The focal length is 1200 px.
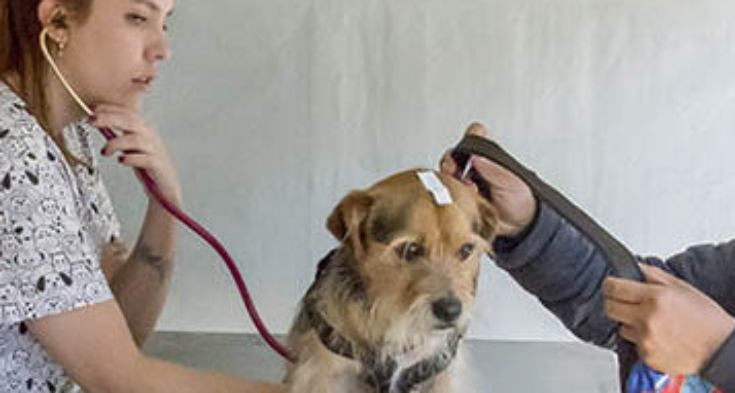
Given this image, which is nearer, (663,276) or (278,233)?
(663,276)

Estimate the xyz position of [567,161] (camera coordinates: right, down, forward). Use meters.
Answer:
(0.46, -0.08, 2.77)

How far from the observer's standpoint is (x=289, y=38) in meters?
2.80

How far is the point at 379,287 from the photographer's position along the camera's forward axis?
1.66 meters

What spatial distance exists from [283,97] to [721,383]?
1.65 m

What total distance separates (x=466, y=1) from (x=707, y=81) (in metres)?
0.58

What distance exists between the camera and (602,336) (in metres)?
1.97

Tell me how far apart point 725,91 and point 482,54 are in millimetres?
558

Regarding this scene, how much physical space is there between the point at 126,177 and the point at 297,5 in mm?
585

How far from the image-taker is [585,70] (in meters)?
2.74

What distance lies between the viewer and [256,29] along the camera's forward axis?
280cm

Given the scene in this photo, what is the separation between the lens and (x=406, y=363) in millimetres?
1694

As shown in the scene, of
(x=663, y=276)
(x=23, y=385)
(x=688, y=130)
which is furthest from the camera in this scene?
(x=688, y=130)

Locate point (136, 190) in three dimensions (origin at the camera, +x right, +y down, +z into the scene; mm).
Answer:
(-552, -14, 2912)

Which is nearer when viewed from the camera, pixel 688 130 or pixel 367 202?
pixel 367 202

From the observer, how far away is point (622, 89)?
8.98 ft

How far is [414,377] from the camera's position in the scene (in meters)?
1.70

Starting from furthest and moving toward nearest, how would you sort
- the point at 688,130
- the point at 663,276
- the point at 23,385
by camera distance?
the point at 688,130 > the point at 23,385 > the point at 663,276

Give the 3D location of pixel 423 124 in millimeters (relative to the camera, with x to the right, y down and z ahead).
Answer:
(130, -167, 2794)

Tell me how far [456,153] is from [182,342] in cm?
100

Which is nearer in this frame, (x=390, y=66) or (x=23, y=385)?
(x=23, y=385)

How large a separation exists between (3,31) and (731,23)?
62.3 inches

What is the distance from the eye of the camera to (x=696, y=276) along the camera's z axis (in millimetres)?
2039
